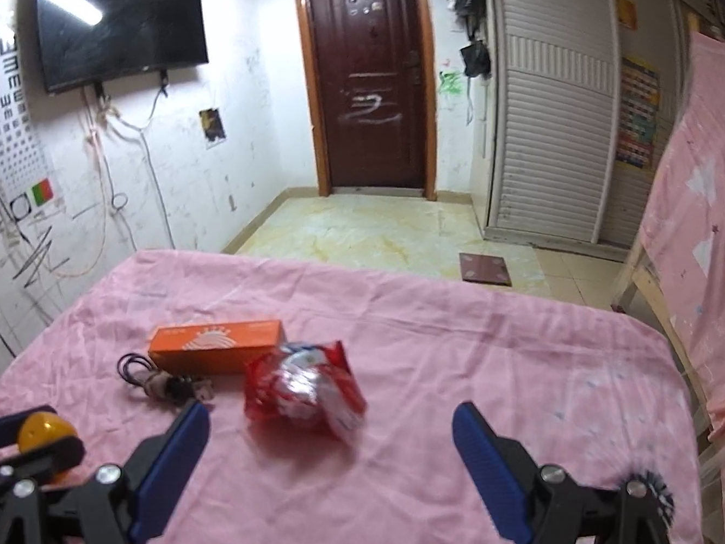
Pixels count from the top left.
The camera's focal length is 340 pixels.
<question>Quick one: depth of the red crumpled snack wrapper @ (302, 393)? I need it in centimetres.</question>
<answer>Approximately 15.9 cm</answer>
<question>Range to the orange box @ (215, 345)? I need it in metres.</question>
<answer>Approximately 0.200 m</answer>
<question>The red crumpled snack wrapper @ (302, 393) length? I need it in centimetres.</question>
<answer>Approximately 6.7 cm</answer>
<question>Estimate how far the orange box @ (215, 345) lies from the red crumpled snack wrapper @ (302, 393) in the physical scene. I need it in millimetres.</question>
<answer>Approximately 73 mm</answer>
